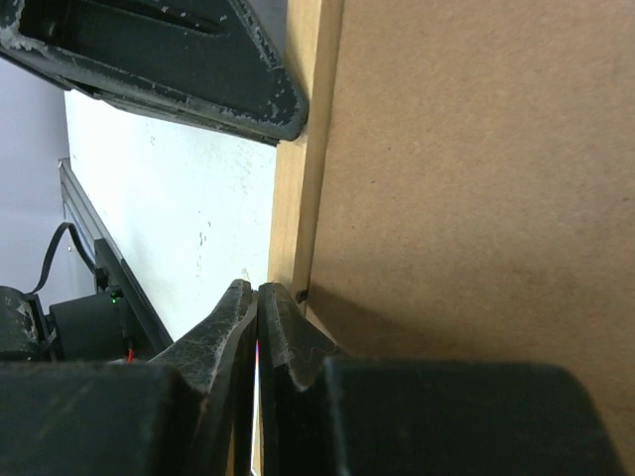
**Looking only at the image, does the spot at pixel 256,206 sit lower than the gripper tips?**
No.

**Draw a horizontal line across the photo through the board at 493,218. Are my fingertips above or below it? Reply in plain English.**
In the photo, the fingertips are below the board at 493,218.

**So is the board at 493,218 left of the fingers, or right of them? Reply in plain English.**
Easy: right.

